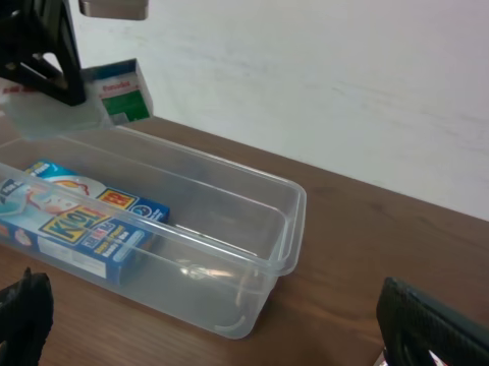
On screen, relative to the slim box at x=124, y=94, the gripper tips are lower.
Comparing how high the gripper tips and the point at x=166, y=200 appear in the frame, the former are lower.
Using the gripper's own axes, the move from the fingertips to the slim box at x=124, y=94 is 7 cm left, 3 cm up and 20 cm forward.
